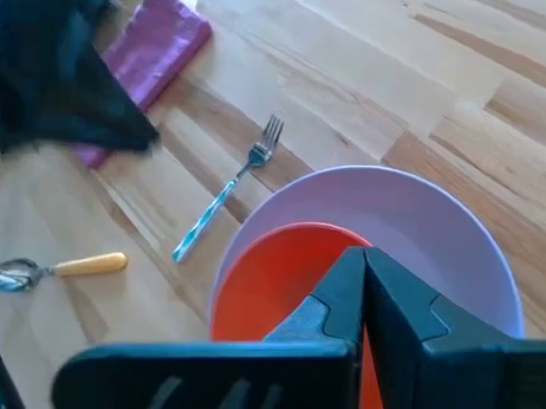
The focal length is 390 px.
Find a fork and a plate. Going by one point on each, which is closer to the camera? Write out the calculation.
Fork: at (260, 153), depth: about 40.5 cm
Plate: at (374, 200), depth: about 34.3 cm
Depths: 34.3 < 40.5
Closer: plate
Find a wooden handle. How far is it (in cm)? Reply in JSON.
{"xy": [105, 263], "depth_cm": 43.2}
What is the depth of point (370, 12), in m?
0.41
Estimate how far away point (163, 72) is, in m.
0.47
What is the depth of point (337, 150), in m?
0.38
